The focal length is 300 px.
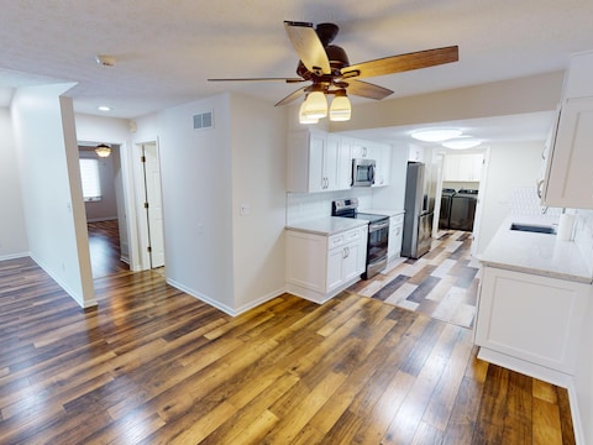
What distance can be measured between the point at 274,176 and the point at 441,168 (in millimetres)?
4911

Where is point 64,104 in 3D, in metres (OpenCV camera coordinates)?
(-2.50, -1.27, 2.95)

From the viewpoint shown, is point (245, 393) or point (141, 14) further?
point (245, 393)

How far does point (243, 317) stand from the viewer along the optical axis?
3.35 metres

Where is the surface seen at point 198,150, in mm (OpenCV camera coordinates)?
(-1175, -852, 3401)

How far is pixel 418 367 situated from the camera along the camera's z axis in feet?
8.73

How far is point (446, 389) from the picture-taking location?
2.41 meters

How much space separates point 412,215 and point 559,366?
3448mm

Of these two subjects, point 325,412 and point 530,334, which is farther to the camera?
point 530,334

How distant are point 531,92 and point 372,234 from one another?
95.3 inches

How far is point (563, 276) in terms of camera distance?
8.05 ft

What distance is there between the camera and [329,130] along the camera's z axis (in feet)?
13.3

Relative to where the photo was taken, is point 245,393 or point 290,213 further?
point 290,213

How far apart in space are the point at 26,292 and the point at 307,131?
4281 millimetres

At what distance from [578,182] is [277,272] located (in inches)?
115

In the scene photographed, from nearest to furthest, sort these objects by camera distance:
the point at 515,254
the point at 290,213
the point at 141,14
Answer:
the point at 141,14 → the point at 515,254 → the point at 290,213

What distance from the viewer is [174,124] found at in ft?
11.9

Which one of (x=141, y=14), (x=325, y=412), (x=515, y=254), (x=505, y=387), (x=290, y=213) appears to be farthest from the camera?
(x=290, y=213)

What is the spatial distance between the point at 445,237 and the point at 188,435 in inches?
290

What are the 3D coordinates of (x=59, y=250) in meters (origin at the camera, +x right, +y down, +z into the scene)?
(-3.25, 0.38, 3.74)

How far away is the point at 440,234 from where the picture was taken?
820 centimetres

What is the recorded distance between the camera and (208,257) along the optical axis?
355 centimetres

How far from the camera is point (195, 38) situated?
173 centimetres
